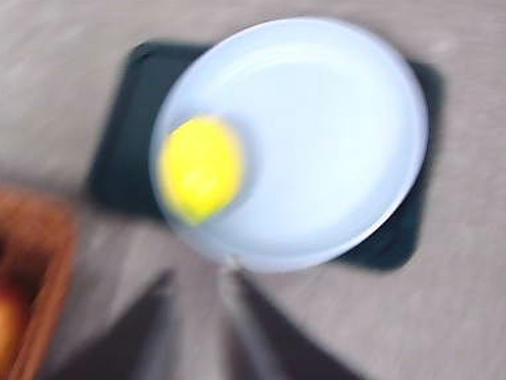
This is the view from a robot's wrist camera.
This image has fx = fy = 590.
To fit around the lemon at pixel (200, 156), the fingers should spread 0.07 metres.
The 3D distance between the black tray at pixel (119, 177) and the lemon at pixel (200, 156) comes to 0.11 metres.
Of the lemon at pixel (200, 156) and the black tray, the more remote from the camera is the black tray.
